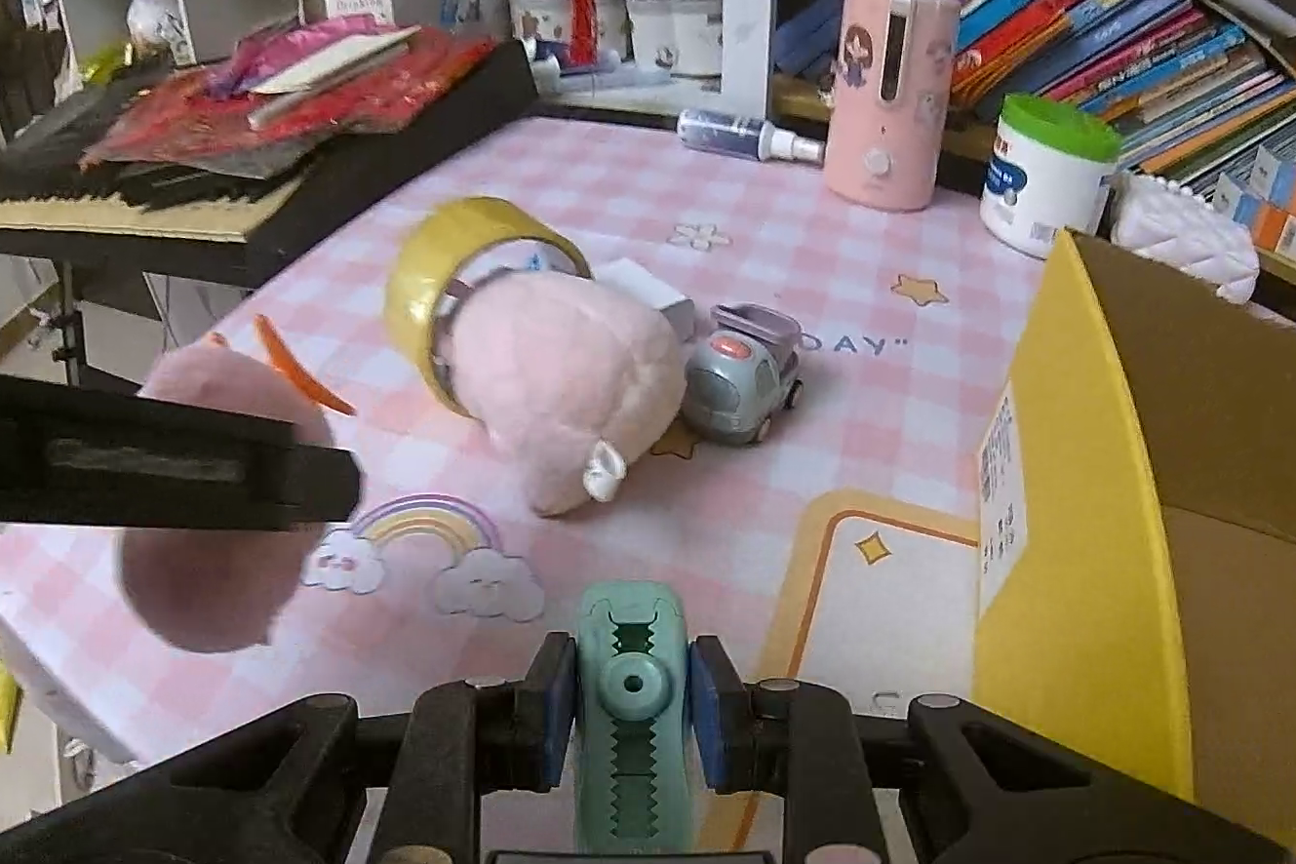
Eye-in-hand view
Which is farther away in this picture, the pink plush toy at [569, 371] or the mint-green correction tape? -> pink plush toy
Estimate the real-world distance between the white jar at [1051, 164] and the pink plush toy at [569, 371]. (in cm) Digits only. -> 38.8
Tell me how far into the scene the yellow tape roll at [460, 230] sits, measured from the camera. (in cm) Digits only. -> 28.5
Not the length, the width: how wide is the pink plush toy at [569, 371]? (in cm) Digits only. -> 7.8
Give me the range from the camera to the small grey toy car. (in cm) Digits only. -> 29.8
